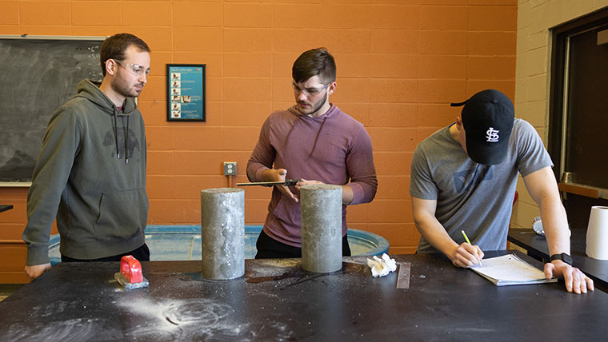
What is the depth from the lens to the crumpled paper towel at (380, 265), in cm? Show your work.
Opposite edges: (370, 272), (396, 262)
Physical size across the view: about 9.0 cm
Apparent size = sqrt((396 - 370)^2 + (272 - 262)^2) = 28 px
Focal length: about 500 px
Distance from the camera = focal length * physical size / apparent size = 500 * 9.0 / 28 = 160.7 cm
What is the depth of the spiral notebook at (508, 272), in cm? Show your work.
Opposite edges: (469, 268), (557, 281)
Physical size across the view: about 28.1 cm
Apparent size = sqrt((557 - 469)^2 + (281 - 268)^2) = 89 px
Distance from the camera = focal length * physical size / apparent size = 500 * 28.1 / 89 = 157.9 cm
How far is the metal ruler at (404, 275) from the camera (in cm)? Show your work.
Opposite edges: (405, 262), (402, 289)
Physical size across the view: about 8.7 cm
Apparent size = sqrt((405 - 402)^2 + (289 - 262)^2) = 27 px
Distance from the camera = focal length * physical size / apparent size = 500 * 8.7 / 27 = 161.1 cm
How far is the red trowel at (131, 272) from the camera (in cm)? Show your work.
Opposite edges: (115, 278), (146, 278)
Physical size across the view: about 9.2 cm
Apparent size = 146 - 115 = 31 px
Distance from the camera = focal length * physical size / apparent size = 500 * 9.2 / 31 = 148.4 cm
